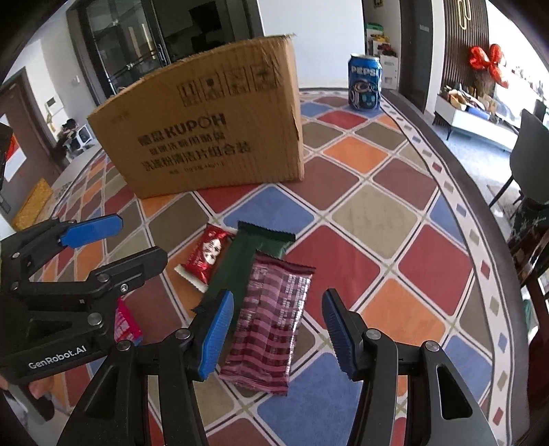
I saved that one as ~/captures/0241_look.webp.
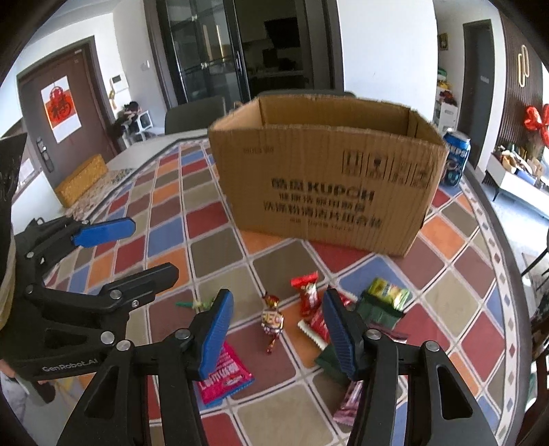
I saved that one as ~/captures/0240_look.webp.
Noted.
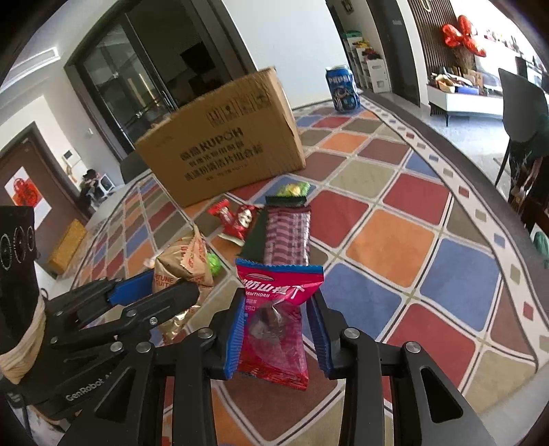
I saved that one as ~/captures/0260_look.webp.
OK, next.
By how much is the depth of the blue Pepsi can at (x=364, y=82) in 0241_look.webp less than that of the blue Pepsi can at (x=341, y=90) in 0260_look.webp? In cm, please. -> 8.7 centimeters.
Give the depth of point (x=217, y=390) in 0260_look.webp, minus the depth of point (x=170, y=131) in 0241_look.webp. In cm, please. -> -3.7 centimeters.
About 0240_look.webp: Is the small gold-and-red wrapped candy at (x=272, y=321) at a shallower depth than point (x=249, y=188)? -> Yes.
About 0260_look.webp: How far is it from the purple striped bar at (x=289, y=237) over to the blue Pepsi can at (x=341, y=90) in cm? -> 37.6 centimeters.
